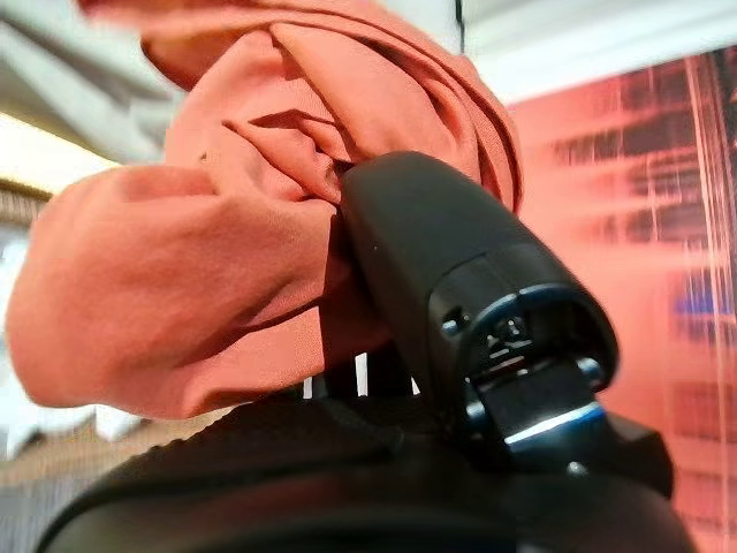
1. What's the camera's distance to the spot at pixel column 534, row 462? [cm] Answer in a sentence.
Measured from the camera, the spot at pixel column 534, row 462 is 4.8 centimeters away.
